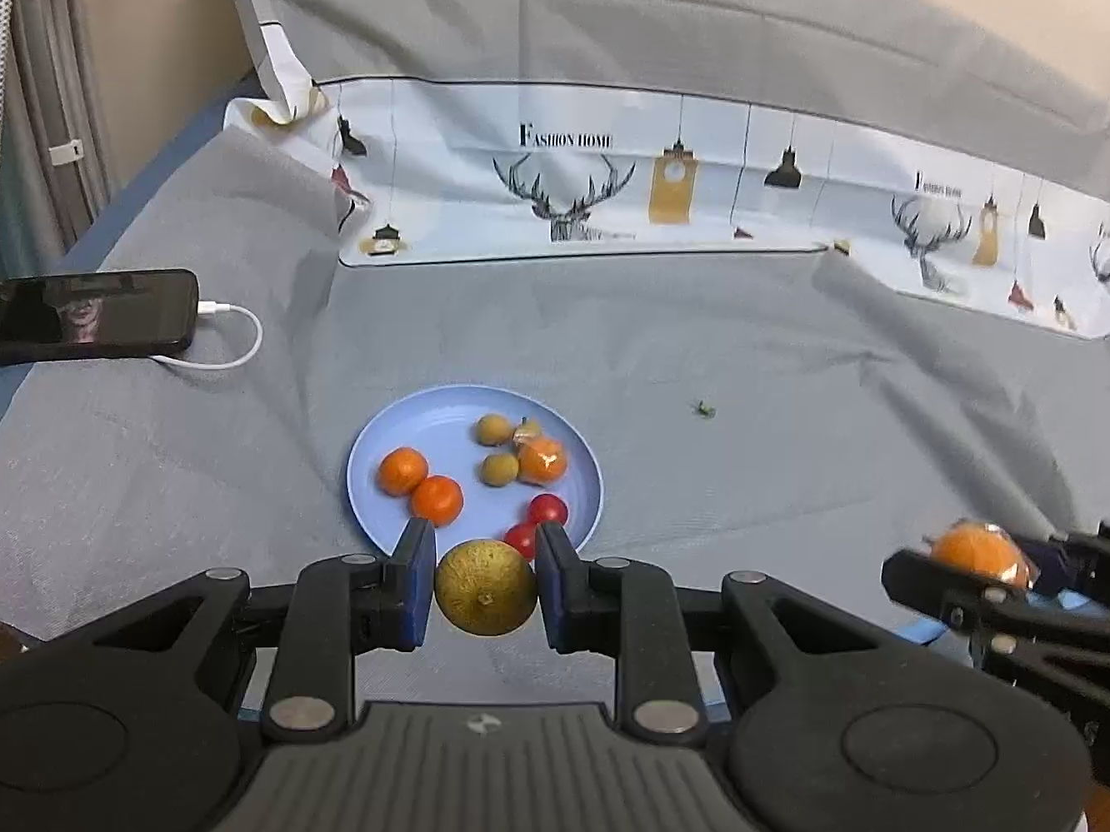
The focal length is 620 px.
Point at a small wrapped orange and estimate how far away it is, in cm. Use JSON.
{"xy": [543, 460], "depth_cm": 48.2}
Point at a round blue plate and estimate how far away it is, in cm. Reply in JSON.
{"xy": [422, 423], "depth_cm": 52.2}
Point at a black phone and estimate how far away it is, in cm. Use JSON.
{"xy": [89, 316], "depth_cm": 34.3}
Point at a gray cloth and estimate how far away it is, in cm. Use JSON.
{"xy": [756, 411], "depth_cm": 58.6}
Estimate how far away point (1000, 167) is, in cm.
74.1
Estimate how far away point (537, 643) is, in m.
0.401
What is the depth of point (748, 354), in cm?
64.2
